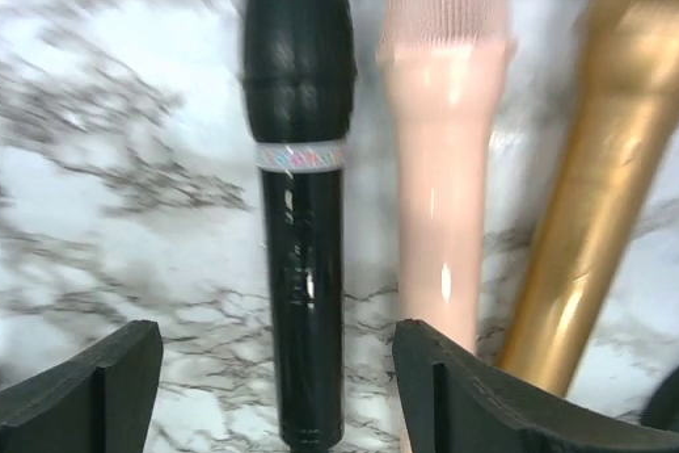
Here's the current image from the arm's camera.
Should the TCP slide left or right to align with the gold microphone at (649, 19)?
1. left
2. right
2.

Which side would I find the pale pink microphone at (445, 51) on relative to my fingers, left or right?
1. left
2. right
2.

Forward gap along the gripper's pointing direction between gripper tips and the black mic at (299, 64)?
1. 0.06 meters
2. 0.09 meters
2.

